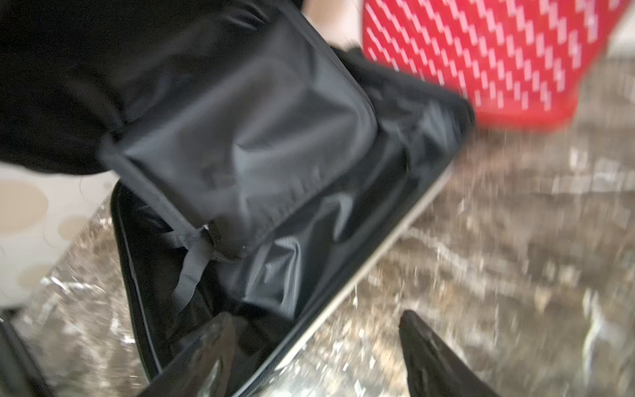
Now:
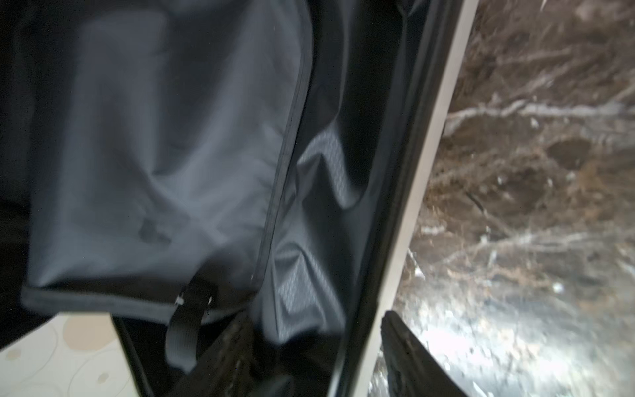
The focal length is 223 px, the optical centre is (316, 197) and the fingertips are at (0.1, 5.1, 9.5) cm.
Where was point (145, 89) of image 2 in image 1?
[270, 106]
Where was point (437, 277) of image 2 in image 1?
[364, 308]
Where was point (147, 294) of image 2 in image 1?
[179, 209]
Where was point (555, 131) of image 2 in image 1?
[444, 266]
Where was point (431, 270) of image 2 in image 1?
[363, 303]
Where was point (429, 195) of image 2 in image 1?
[380, 262]
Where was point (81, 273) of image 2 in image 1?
[153, 166]
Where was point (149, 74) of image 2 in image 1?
[279, 102]
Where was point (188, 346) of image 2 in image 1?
[201, 265]
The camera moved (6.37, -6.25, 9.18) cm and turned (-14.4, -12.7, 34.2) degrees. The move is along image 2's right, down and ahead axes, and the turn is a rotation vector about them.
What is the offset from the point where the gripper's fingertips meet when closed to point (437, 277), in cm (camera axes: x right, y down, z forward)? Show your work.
In image 1: (364, 308)
Lens distortion: small
With the camera's turn undone = (364, 308) rotated by (14.4, 12.7, -34.2) degrees = (452, 194)
Disparity in y = 194 - 277 = -83 px
Pixels from centre = 194 - 197 = -3 px
Depth = (focal length * move down - pixels from centre * move ahead) / disparity = (223 * (-6.25) - (-3) * 9.18) / (-83) = (-1393.75 - (-27.54)) / (-83) = -1366.21 / (-83) = 16.5 cm
Right of the camera: about 9.0 cm
Down from the camera: about 5.5 cm
From the fingertips = (right, down, depth) - fingertips = (9.0, 5.5, 16.5) - (0.1, 5.1, 9.5) = (8.9, 0.4, 7.0) cm
Between the fingers? no
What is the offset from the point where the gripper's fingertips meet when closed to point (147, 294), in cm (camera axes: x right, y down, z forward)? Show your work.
In image 1: (179, 209)
Lens distortion: small
With the camera's turn undone = (179, 209) rotated by (14.4, 12.7, -34.2) degrees = (250, 211)
Disparity in x = 250 - 147 = 103 px
Pixels from centre = 250 - 316 = -66 px
Depth = (focal length * move right - pixels from centre * move ahead) / disparity = (223 * 6.37 - (-66) * 9.18) / 103 = (1420.51 - (-605.88)) / 103 = 2026.39 / 103 = 19.7 cm
Right of the camera: about -15.0 cm
Down from the camera: about 8.1 cm
From the fingertips = (right, down, depth) - fingertips = (-15.0, 8.1, 19.7) - (0.1, 5.1, 9.5) = (-15.1, 3.0, 10.2) cm
Between the fingers? no
